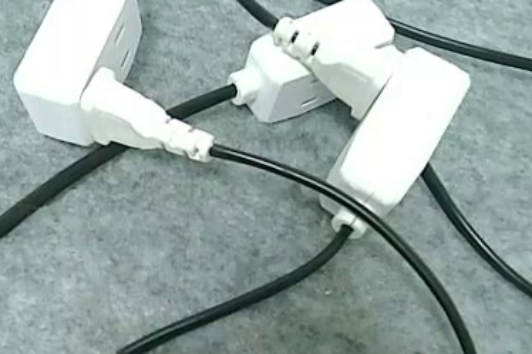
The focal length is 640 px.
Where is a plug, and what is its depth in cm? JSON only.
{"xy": [144, 122], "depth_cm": 18.4}
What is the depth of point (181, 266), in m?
0.192
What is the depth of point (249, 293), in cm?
18.5
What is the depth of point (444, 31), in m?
0.269
